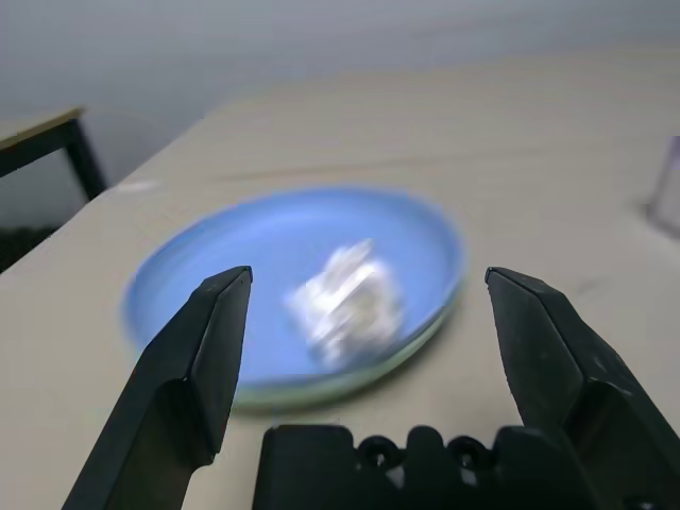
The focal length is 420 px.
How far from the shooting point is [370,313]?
178 mm

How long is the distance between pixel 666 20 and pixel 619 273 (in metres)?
1.208

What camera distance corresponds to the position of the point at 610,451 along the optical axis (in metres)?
0.073

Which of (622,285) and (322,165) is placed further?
(322,165)

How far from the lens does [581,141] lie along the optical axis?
1.458 feet

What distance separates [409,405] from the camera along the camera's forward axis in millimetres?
190

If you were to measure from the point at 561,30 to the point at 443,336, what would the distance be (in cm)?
119.3

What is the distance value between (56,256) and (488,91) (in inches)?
25.80

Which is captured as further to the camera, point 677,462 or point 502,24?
point 502,24

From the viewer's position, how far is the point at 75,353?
0.816 ft

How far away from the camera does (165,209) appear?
1.401 ft

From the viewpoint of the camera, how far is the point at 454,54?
45.27 inches

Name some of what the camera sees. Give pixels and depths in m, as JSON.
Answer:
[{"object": "crumpled white tissue", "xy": [350, 303], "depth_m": 0.184}]

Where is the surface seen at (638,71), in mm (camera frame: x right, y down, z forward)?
(487, -304, 676)

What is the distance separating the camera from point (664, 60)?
0.718 metres

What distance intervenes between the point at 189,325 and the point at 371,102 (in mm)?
706

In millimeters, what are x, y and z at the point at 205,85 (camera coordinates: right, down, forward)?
(-425, -543, 1311)

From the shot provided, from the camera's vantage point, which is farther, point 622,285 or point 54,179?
point 54,179
